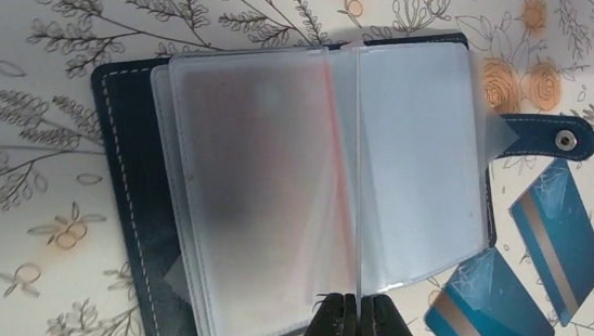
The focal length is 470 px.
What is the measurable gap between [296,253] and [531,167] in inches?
5.76

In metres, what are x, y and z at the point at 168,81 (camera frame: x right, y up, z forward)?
(-0.037, 0.026, 0.143)

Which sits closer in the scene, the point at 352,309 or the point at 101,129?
the point at 352,309

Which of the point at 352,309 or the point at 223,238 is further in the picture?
the point at 223,238

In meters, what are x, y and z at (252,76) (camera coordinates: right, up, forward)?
(-0.014, 0.030, 0.156)

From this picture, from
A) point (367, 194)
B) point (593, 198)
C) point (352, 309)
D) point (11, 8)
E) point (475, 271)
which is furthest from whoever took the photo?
point (593, 198)

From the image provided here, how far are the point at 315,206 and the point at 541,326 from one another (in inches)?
6.43

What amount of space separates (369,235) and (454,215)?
0.04 meters

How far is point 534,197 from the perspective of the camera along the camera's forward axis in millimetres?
239

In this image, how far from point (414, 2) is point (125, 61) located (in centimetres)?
12.3

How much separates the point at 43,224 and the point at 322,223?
0.09 m

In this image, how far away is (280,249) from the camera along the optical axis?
0.537 feet

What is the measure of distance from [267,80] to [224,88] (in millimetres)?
15

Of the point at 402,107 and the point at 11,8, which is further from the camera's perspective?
the point at 402,107

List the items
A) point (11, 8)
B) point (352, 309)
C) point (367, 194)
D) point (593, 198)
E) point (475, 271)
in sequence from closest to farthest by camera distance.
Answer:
point (352, 309) < point (11, 8) < point (367, 194) < point (475, 271) < point (593, 198)

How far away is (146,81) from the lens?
5.96 inches

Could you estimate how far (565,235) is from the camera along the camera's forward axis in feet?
0.82

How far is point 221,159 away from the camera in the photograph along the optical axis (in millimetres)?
153

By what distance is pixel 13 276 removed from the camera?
0.14 meters

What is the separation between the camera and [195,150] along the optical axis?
0.489ft

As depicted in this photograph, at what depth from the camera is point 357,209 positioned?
177 mm

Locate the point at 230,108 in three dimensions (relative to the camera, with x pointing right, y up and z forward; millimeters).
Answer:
(-21, 19, 153)

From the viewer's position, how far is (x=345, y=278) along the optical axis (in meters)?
0.18
